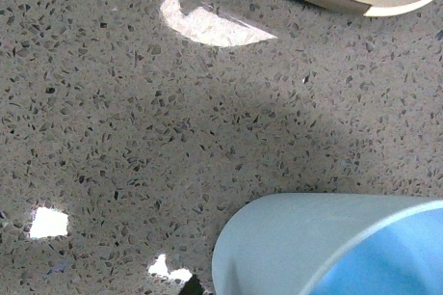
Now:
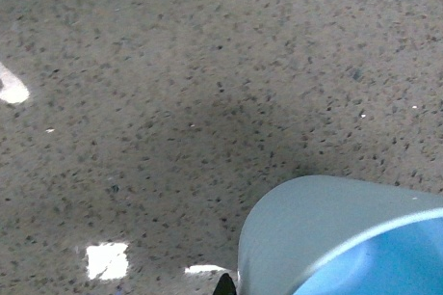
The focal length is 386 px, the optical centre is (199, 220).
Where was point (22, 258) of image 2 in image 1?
hidden
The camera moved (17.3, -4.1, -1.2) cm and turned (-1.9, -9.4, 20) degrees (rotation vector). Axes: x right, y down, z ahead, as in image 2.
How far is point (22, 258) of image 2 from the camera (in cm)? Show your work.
In image 1: hidden, so can't triangulate
Depth: about 16.9 cm
